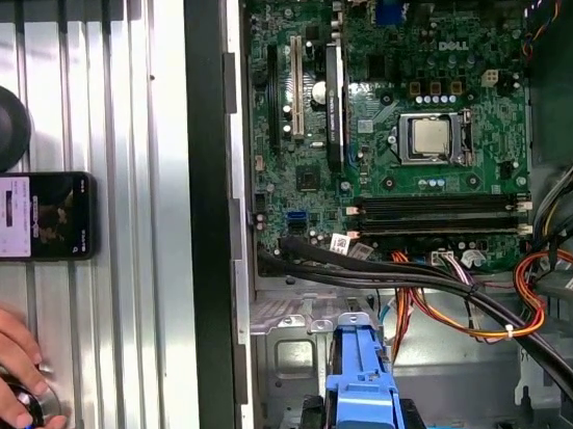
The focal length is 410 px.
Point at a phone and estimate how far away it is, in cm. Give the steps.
Pixel: (47, 208)
Edges: (47, 172), (47, 260)
Size in pixels = 260 − 172 = 88 px
Physical size ≈ 7.8 cm
Depth = focal length × physical size / size in pixels = 410 × 7.8 / 88 = 36.3 cm
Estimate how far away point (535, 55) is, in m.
0.362
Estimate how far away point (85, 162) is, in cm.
37.8
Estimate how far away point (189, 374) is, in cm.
38.3
